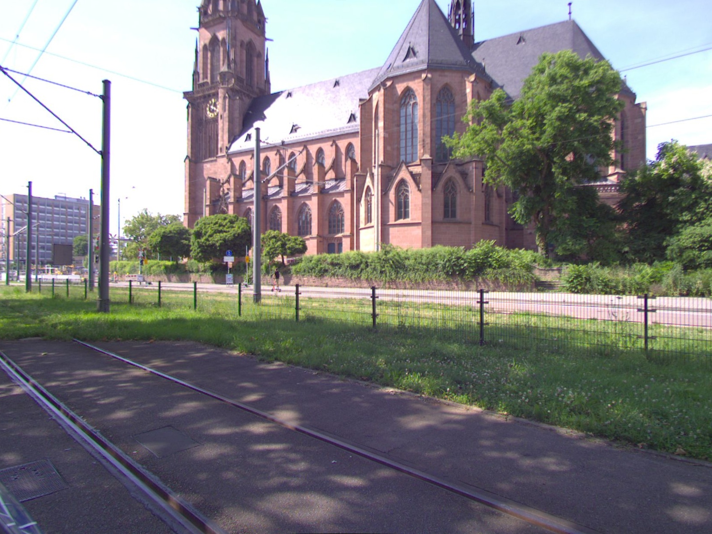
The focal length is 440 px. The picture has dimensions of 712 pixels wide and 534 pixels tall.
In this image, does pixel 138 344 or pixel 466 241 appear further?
pixel 466 241

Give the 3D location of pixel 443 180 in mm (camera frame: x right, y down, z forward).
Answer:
(8178, -7881, 41901)

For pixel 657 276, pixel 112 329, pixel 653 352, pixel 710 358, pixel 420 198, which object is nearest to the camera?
pixel 710 358

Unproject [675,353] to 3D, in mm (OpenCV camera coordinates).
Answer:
(4962, 1301, 7058)

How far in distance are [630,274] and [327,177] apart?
142 ft

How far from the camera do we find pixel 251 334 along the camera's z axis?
9868mm

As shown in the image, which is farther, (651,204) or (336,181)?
(336,181)

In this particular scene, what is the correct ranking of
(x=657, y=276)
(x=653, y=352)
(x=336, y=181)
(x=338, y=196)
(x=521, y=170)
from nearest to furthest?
(x=653, y=352), (x=657, y=276), (x=521, y=170), (x=338, y=196), (x=336, y=181)

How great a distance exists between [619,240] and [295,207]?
134 feet

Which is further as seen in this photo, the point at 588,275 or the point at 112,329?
the point at 588,275

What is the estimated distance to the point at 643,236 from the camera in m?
33.5

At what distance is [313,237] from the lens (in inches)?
2303

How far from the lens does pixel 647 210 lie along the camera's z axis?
3389cm

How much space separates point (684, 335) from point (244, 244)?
4493cm

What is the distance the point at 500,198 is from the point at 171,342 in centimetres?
4144

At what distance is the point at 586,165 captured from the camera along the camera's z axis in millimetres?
34176

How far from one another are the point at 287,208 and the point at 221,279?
14973mm

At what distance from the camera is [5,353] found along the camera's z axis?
26.0ft

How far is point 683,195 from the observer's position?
94.8 ft

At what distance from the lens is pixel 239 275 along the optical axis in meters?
49.2

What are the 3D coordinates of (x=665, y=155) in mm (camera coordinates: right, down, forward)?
(19575, -6836, 28640)

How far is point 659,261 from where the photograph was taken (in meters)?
30.8

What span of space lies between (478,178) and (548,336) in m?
34.7
